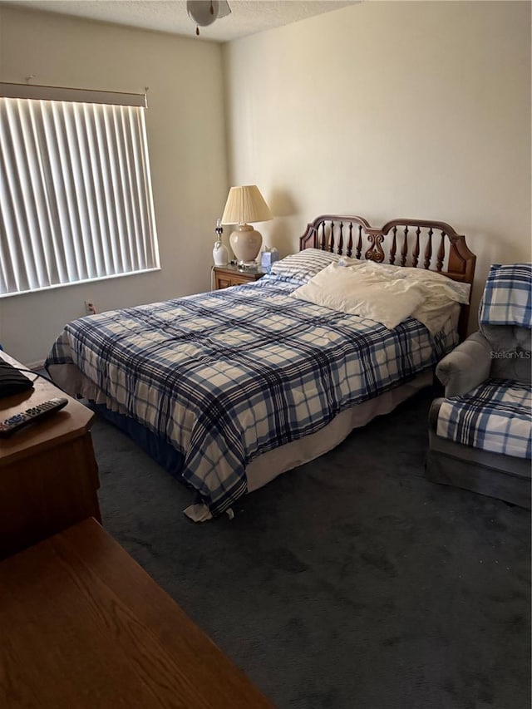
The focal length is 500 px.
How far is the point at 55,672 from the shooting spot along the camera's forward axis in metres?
0.89

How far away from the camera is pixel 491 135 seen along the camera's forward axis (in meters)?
2.94

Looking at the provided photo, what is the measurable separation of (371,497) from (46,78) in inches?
138

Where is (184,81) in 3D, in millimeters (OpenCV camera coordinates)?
(-689, -2325, 4211)

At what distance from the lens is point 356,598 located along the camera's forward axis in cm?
177

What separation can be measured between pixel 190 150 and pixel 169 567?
3.65 metres

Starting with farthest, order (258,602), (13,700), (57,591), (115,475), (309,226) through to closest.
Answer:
(309,226), (115,475), (258,602), (57,591), (13,700)

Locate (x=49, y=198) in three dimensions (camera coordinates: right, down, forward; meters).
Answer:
(-1.60, -1.16, 3.67)

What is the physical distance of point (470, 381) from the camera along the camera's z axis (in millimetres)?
2334

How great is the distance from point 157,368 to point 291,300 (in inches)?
49.5

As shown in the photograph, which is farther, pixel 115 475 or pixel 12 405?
pixel 115 475

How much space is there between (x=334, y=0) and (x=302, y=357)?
2.53 meters

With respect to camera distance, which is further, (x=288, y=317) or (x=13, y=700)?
(x=288, y=317)

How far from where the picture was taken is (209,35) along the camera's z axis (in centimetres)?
406

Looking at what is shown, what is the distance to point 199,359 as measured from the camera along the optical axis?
94.7 inches

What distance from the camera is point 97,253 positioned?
4.04 m

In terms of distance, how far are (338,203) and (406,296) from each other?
1.30 metres

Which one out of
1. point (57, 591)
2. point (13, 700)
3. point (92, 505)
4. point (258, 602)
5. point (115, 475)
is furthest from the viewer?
point (115, 475)

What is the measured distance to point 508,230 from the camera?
2.99 metres

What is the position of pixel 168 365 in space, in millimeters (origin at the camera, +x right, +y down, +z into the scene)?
(-467, 52, 2367)

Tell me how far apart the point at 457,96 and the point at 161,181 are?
2.42 m

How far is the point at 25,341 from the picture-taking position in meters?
3.80

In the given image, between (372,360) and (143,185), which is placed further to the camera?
(143,185)
